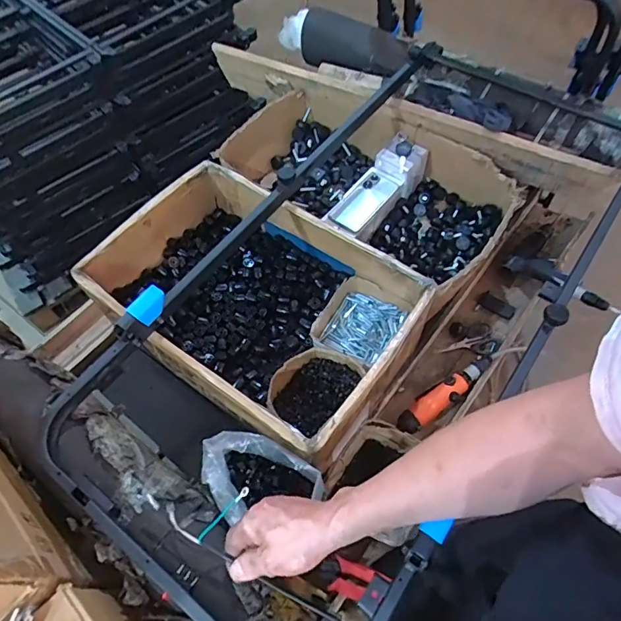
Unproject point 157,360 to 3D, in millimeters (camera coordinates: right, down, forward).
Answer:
(-288, 95, 898)

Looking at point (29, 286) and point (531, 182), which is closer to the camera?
point (531, 182)

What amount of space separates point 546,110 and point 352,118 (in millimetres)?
414

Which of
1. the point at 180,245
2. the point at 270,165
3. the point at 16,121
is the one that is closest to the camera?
the point at 180,245

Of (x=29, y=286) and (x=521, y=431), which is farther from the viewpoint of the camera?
(x=29, y=286)

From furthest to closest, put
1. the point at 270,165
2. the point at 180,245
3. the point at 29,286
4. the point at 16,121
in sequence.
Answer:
1. the point at 29,286
2. the point at 16,121
3. the point at 270,165
4. the point at 180,245

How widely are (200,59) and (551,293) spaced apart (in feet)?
6.181

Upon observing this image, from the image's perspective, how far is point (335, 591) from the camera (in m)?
0.720

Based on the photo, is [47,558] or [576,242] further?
[576,242]

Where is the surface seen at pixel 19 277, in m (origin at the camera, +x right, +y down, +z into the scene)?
(-1.013, -0.116, 1.665)

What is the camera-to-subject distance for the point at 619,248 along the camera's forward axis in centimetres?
100.1

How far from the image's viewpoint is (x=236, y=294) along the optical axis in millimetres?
938

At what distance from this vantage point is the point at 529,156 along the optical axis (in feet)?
3.060

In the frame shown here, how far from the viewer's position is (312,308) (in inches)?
35.92

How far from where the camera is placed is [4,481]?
592 mm

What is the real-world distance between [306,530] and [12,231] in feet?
4.722

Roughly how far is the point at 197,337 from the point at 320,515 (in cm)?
48.0

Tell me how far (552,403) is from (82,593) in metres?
0.525

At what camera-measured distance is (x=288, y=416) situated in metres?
0.798

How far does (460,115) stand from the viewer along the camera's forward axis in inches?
39.25

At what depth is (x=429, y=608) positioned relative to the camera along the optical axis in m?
0.714

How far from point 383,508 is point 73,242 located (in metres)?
1.539

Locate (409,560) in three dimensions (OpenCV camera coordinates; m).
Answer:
(0.106, 0.270, 0.517)
